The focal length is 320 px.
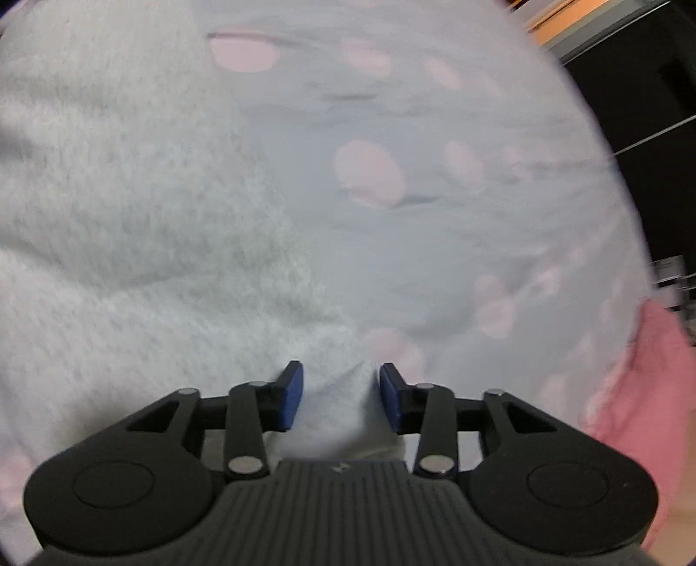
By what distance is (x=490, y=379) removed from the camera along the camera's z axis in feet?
1.037

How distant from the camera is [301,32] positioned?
30.7 cm

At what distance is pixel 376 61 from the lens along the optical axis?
34.8cm

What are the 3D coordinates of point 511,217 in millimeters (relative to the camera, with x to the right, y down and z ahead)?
(230, -95, 397)

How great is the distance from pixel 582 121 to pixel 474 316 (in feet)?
3.613

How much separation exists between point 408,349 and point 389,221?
0.120 m

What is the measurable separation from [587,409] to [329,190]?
0.552m

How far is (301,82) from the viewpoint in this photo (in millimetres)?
284

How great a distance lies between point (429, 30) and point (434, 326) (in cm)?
54.6

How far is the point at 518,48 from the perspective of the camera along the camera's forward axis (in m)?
0.705

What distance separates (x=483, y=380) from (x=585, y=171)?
28.73 inches

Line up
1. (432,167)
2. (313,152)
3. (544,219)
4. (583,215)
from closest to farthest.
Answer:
1. (313,152)
2. (432,167)
3. (544,219)
4. (583,215)

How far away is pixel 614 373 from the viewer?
19.56 inches

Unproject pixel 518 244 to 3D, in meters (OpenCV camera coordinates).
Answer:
(0.236, -0.058, 0.391)

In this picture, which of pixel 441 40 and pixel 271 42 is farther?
pixel 441 40

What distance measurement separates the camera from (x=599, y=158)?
2.628 feet

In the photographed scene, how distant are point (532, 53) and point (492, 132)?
809mm

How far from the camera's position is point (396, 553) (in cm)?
3.5

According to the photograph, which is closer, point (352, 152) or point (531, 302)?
point (352, 152)

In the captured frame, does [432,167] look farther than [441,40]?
No

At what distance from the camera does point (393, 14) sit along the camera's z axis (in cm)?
41.3

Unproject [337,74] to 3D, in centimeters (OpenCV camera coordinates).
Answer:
(-0.8, -23.9, 30.9)

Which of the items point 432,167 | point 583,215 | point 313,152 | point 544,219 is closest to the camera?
point 313,152
